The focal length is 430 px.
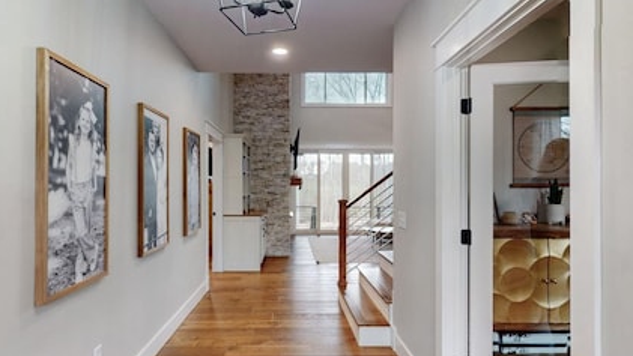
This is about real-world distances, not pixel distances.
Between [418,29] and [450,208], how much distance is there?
123 cm

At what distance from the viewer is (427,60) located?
265 centimetres

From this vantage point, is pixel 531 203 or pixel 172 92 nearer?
pixel 531 203

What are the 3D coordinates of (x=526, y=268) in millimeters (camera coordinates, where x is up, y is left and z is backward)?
(-503, -1166, -2464)

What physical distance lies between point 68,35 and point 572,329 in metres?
2.32

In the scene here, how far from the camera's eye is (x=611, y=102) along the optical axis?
120cm

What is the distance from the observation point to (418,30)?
286 centimetres

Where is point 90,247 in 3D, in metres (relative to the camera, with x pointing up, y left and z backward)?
(-0.35, 1.13, -2.11)

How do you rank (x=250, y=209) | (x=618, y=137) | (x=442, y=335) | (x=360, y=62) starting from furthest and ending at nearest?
(x=250, y=209)
(x=360, y=62)
(x=442, y=335)
(x=618, y=137)

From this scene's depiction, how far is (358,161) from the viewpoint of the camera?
10436 mm

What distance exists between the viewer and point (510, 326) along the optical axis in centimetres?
244

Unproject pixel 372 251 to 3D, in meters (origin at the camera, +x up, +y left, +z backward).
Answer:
(-1.08, -0.81, -6.40)

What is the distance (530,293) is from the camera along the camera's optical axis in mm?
2460

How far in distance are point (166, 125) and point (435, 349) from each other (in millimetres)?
2546

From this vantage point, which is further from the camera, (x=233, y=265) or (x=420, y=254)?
(x=233, y=265)

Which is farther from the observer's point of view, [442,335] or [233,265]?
[233,265]

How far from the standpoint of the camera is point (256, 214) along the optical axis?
263 inches

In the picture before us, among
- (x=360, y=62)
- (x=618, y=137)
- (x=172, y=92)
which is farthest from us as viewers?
(x=360, y=62)

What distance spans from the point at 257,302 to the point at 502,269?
2974 millimetres

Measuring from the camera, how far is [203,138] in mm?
5042

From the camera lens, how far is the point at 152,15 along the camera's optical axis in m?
3.15

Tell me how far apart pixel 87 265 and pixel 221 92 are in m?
4.93

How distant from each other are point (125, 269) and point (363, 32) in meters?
2.56
